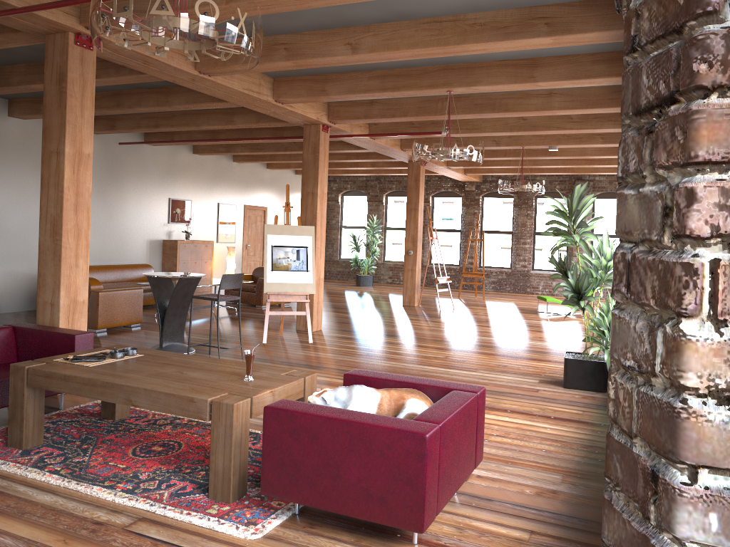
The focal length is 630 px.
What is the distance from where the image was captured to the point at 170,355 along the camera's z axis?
14.8ft

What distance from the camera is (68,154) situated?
535 centimetres

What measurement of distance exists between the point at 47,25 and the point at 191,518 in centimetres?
413

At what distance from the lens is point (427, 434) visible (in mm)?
2791

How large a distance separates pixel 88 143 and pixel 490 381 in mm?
4495

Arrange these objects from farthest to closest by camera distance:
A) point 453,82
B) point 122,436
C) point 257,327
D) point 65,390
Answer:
1. point 257,327
2. point 453,82
3. point 122,436
4. point 65,390

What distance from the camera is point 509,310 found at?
13.4 m

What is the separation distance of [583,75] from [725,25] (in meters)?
6.20

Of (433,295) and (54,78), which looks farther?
(433,295)

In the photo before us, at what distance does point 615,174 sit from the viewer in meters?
16.2

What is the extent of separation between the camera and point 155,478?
3631 mm

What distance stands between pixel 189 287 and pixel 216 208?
25.1ft

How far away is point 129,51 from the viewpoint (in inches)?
131

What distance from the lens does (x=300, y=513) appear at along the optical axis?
3287 mm

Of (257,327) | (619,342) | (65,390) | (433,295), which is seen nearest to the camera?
(619,342)

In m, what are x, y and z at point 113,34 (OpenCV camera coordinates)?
(-1.28, -1.07, 3.23)

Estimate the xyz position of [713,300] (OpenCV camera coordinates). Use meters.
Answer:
(0.35, 0.06, 0.64)

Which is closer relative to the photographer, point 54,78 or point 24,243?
point 54,78

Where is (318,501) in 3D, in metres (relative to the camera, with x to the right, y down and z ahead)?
(-0.22, 1.22, 3.00)

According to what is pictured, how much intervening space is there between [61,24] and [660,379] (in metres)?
5.59

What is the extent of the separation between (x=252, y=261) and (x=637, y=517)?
52.1 ft

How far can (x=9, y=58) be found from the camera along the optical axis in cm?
744

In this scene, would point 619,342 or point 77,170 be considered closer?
point 619,342
